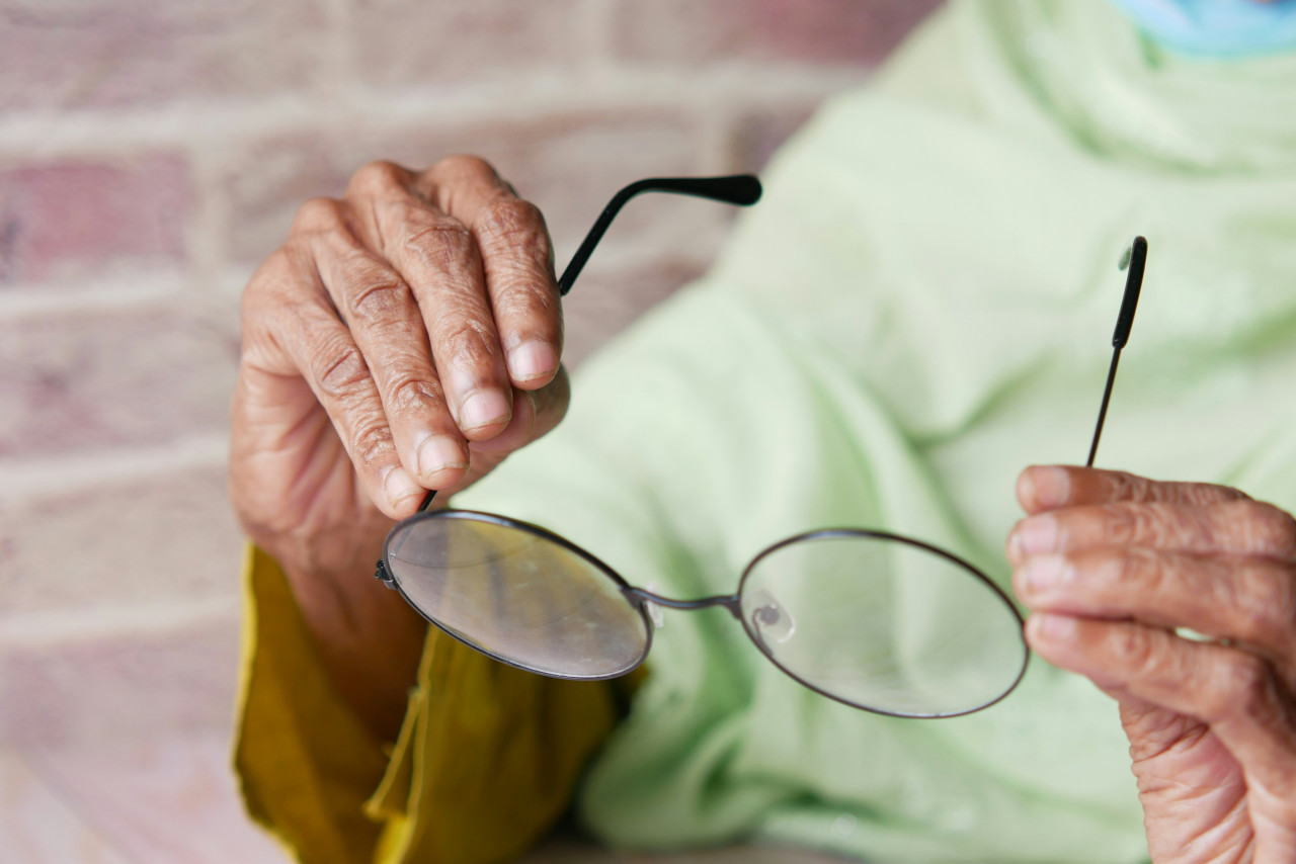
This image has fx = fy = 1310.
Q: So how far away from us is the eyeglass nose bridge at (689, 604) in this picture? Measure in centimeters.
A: 22.7 cm
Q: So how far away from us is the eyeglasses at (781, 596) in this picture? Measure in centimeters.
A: 24.1 cm
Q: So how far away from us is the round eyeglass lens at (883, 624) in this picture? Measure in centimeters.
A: 26.5 cm
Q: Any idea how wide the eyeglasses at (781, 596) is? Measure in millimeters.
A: 115 mm
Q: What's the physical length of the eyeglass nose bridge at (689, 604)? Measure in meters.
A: 0.021 m
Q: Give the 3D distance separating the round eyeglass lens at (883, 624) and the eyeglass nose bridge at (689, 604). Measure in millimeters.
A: 57 mm
